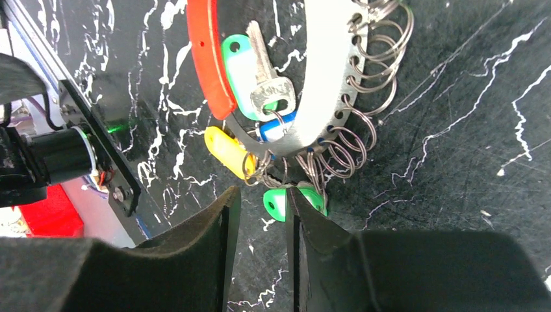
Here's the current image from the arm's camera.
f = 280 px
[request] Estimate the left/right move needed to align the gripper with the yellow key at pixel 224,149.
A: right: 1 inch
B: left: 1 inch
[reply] B
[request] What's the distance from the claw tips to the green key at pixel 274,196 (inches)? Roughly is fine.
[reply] 1 inch.
